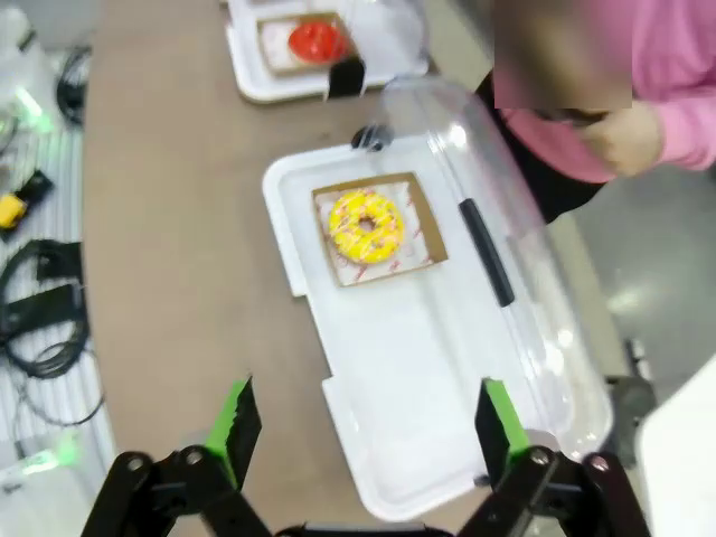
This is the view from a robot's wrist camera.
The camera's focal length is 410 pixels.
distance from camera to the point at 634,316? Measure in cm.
170.6 centimetres.
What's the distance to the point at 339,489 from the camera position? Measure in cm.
41.7 centimetres.
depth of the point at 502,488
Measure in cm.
7.9 centimetres.
